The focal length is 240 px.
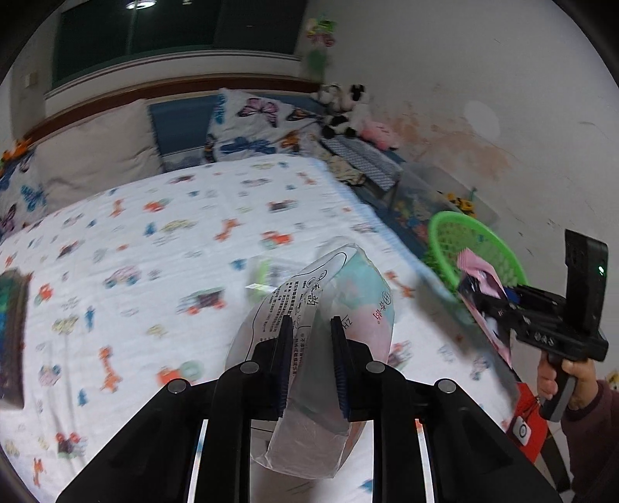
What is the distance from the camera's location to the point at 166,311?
0.722ft

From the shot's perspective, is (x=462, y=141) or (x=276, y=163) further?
(x=462, y=141)

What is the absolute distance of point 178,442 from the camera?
4.3 cm

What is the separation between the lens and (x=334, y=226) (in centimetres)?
37.4

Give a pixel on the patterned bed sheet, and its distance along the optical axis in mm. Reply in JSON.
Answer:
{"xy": [135, 240], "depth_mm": 272}

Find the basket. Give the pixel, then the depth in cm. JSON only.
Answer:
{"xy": [445, 232], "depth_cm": 45.2}

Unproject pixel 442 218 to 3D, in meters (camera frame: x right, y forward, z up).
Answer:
(0.263, 0.409, 0.089)

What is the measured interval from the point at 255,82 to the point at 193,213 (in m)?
1.303

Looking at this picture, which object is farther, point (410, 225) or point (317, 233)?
point (410, 225)

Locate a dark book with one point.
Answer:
(12, 333)

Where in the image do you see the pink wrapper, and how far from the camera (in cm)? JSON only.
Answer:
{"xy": [480, 271], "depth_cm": 18.0}

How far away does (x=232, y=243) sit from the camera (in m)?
0.307

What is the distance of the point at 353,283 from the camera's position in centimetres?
13.6

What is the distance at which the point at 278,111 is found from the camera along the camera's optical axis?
0.992 meters

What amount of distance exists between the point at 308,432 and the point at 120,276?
0.923 ft

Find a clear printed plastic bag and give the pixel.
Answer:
(344, 286)

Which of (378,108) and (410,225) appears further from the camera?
(378,108)

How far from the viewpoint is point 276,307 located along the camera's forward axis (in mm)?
130

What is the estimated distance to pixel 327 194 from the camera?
1.441ft

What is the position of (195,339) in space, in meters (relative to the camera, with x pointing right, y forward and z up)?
(-0.112, 0.209, -0.076)

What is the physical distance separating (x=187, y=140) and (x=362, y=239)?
1.005m

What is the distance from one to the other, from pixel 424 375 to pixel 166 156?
122.2 centimetres
